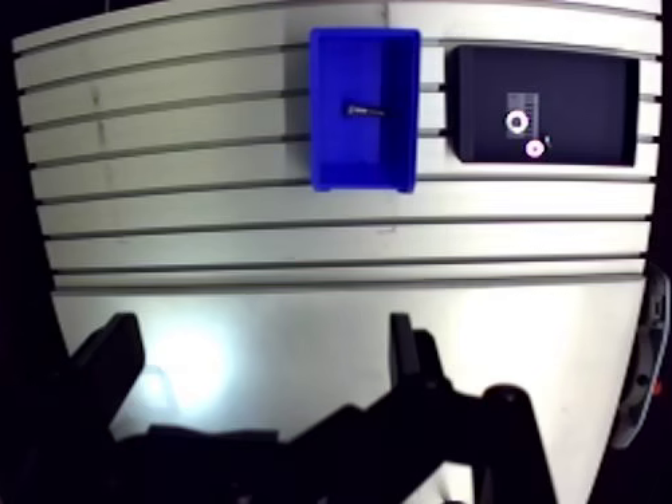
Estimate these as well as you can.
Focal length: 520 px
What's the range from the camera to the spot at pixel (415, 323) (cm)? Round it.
61

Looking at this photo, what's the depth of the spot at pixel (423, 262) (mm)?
601

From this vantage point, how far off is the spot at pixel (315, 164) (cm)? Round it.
49

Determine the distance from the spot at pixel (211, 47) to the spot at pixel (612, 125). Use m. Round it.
0.46

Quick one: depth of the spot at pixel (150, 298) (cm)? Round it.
62

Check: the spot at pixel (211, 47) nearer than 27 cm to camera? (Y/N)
N

